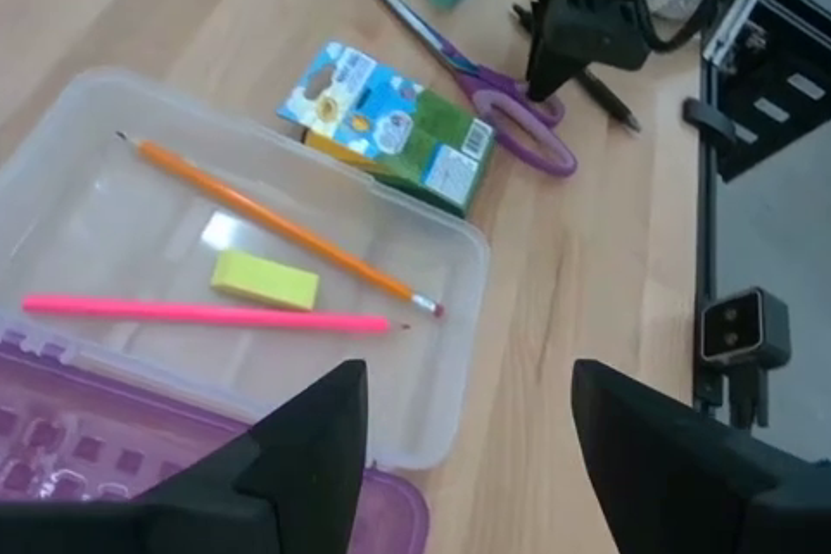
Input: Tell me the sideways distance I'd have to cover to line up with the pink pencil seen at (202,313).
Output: Left by 112 millimeters
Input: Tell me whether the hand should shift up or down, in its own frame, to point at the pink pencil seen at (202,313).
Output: Down
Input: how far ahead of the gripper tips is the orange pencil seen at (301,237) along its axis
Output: 188 millimeters
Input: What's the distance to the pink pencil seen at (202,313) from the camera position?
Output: 258 millimeters
